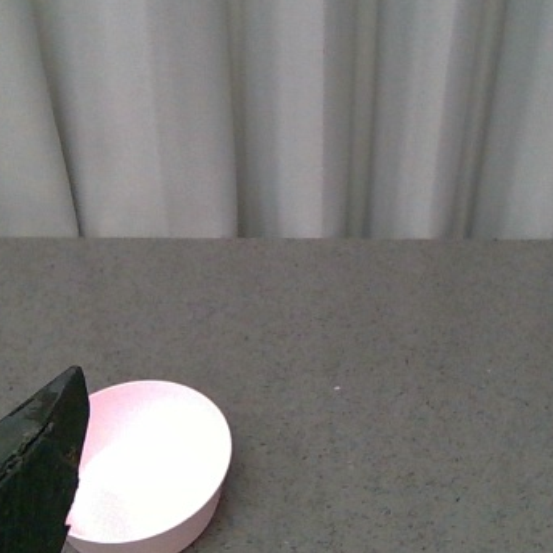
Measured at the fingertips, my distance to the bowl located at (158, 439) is 0.378 m.
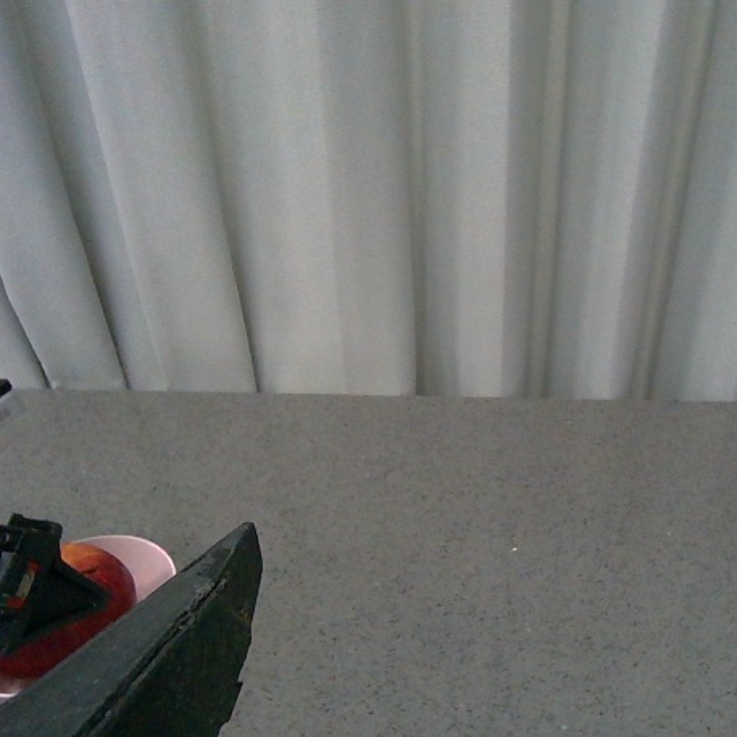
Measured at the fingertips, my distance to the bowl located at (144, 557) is 0.410 m.
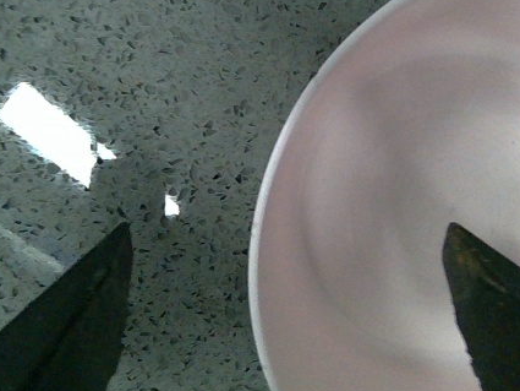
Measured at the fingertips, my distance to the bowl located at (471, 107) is 0.067 m.
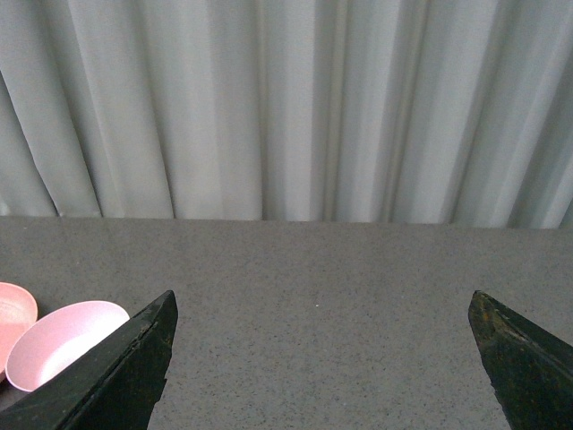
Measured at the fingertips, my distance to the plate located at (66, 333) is 0.441 m.
